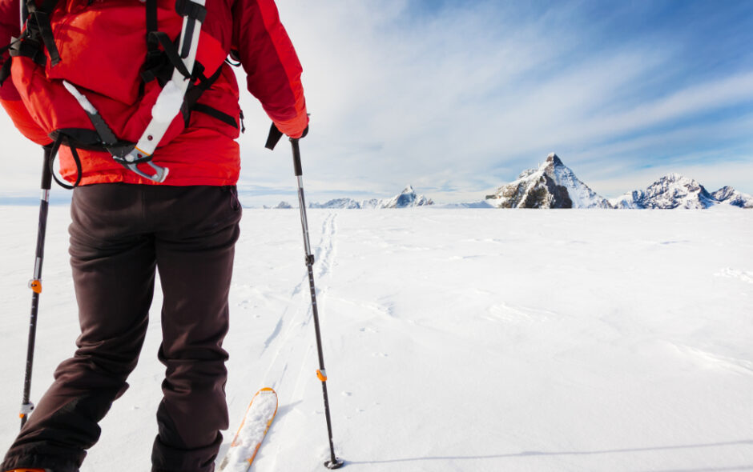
Question: How far should the jaws open to grab the ski pole grip at column 47, row 167? I need it in centimeters.
Answer: roughly 3 cm

